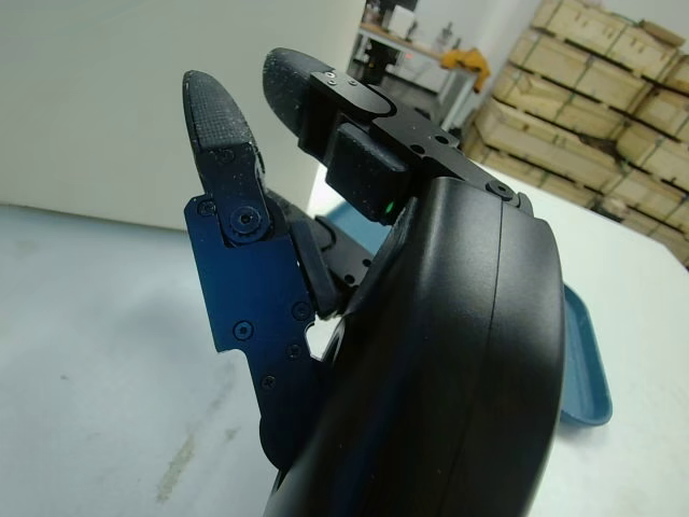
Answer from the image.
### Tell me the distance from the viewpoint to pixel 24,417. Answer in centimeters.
14.4 centimeters from the camera.

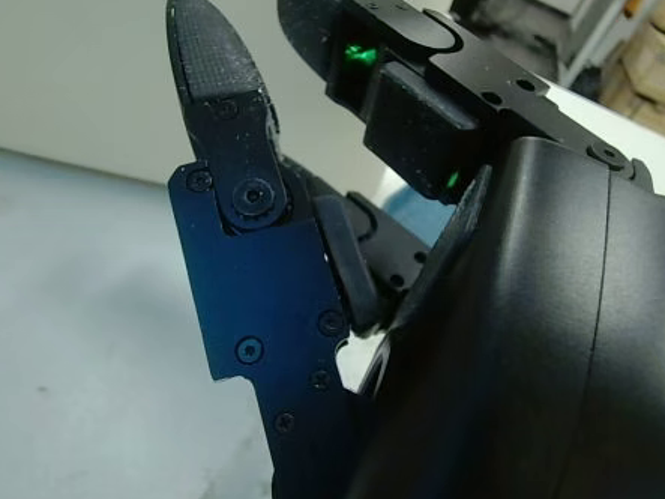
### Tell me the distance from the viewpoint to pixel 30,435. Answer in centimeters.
16.5 centimeters from the camera.

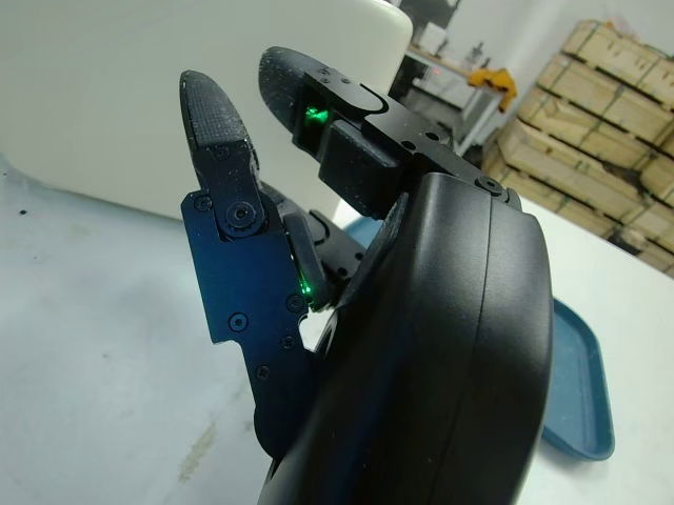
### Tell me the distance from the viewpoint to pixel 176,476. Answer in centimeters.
14.0 centimeters from the camera.

